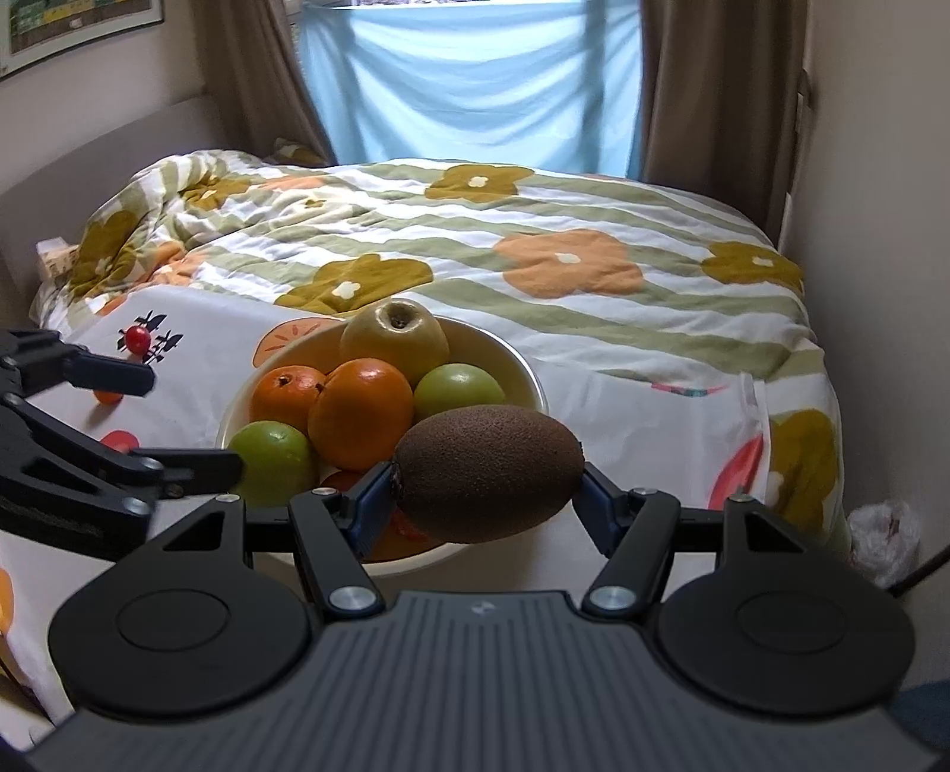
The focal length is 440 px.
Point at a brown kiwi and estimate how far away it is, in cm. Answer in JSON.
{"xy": [487, 474], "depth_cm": 11.9}
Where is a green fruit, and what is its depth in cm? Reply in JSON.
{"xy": [275, 455], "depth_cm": 19.8}
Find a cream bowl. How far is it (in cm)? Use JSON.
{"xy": [523, 368], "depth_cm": 27.3}
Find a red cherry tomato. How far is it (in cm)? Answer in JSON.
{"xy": [137, 338], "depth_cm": 34.9}
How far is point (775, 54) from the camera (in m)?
0.796
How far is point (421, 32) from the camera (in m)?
1.240
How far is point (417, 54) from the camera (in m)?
1.301
